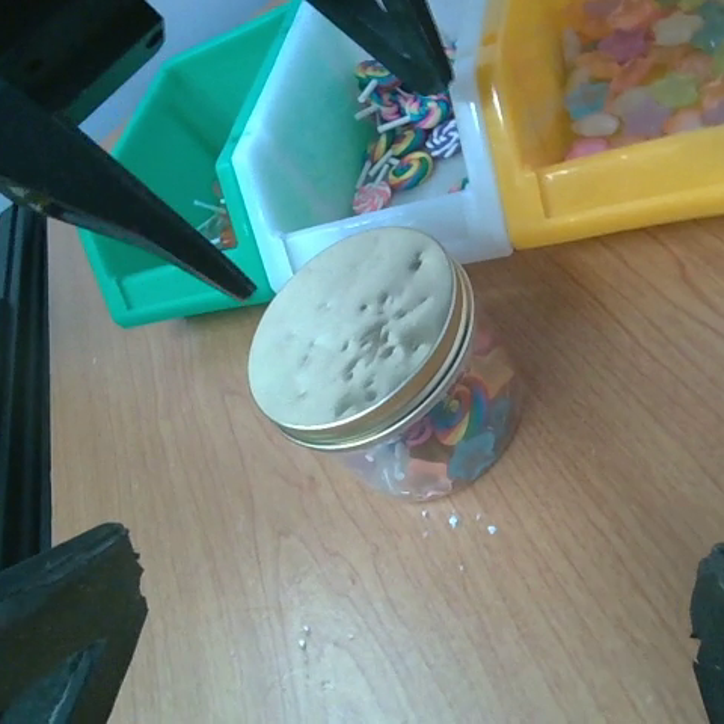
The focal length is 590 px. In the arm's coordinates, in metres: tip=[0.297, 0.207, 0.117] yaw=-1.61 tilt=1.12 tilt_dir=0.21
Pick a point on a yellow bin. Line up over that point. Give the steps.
Yellow bin: pixel (685, 168)
Going straight down, the gripper lands at: (583, 663)
Offset right in the picture ≈ 0.065 m
Offset up in the picture ≈ 0.143 m
Picture right, in the arm's axes = (cos(yaw), sin(yaw)) = (cos(-1.61), sin(-1.61)) = (-0.039, -0.999)
Picture up, in the arm's axes = (-sin(yaw), cos(yaw)) = (0.999, -0.039)
Move = offset right * picture right + offset up * picture up = 0.065 * (-0.039, -0.999) + 0.143 * (0.999, -0.039) = (0.140, -0.071) m
Goal = tip + move = (0.297, 0.207) + (0.140, -0.071) = (0.437, 0.136) m
Length of the move = sqrt(0.140^2 + (-0.071)^2) = 0.157 m
Lined up already (within 0.02 m)? 0.157 >= 0.02, so no
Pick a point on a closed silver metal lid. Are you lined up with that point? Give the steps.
Closed silver metal lid: pixel (361, 340)
Going straight down, the gripper lands at: (583, 663)
Offset right in the picture ≈ -0.042 m
Offset up in the picture ≈ 0.086 m
Picture right, in the arm's axes = (cos(yaw), sin(yaw)) = (cos(-1.61), sin(-1.61)) = (-0.039, -0.999)
Picture up, in the arm's axes = (-sin(yaw), cos(yaw)) = (0.999, -0.039)
Move = offset right * picture right + offset up * picture up = -0.042 * (-0.039, -0.999) + 0.086 * (0.999, -0.039) = (0.088, 0.039) m
Goal = tip + move = (0.297, 0.207) + (0.088, 0.039) = (0.385, 0.246) m
Length of the move = sqrt(0.088^2 + 0.039^2) = 0.096 m
Lined up (within 0.02 m)? 0.096 >= 0.02, so no
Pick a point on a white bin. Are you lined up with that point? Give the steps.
White bin: pixel (285, 144)
Going straight down, the gripper lands at: (583, 663)
Offset right in the picture ≈ -0.098 m
Offset up in the picture ≈ 0.226 m
Picture right, in the arm's axes = (cos(yaw), sin(yaw)) = (cos(-1.61), sin(-1.61)) = (-0.039, -0.999)
Picture up, in the arm's axes = (-sin(yaw), cos(yaw)) = (0.999, -0.039)
Move = offset right * picture right + offset up * picture up = -0.098 * (-0.039, -0.999) + 0.226 * (0.999, -0.039) = (0.230, 0.089) m
Goal = tip + move = (0.297, 0.207) + (0.230, 0.089) = (0.527, 0.296) m
Length of the move = sqrt(0.230^2 + 0.089^2) = 0.247 m
Lined up (within 0.02 m)? 0.247 >= 0.02, so no
